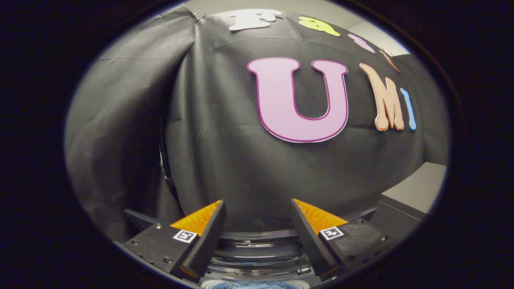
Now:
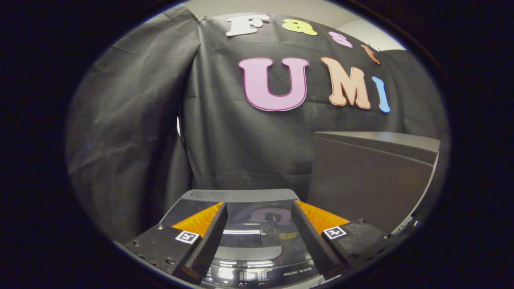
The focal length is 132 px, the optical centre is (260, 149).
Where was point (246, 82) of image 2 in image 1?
[260, 95]
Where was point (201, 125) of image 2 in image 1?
[194, 160]
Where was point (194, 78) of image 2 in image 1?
[181, 88]
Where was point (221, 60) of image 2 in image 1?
[222, 62]
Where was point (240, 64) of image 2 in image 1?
[250, 66]
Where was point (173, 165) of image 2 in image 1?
[162, 213]
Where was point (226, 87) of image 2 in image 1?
[229, 102]
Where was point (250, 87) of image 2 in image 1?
[266, 102]
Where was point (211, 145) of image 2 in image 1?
[211, 190]
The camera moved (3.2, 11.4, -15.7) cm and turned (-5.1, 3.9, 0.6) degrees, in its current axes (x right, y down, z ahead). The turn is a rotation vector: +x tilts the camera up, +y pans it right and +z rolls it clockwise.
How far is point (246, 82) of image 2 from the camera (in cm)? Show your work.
In image 1: (260, 95)
Lens distortion: too large to triangulate
Depth by eye: about 45.5 cm
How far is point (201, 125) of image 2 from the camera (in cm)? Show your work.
In image 1: (194, 160)
Lens distortion: too large to triangulate
Depth by eye: about 45.6 cm
